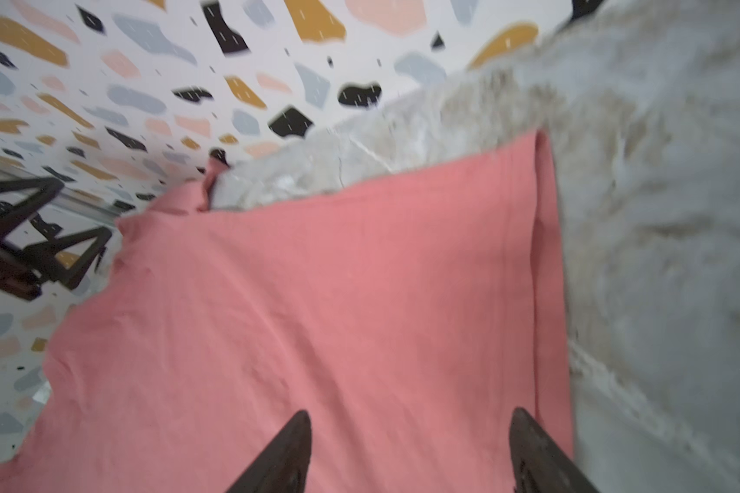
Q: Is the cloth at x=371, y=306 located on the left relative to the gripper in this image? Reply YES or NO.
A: YES
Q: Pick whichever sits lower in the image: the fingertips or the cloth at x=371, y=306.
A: the fingertips
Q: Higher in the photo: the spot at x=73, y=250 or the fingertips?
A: the spot at x=73, y=250
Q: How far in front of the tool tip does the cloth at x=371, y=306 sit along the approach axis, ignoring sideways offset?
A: 10 centimeters
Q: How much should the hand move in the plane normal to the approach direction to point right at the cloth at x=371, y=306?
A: left 2 centimeters, down 3 centimeters
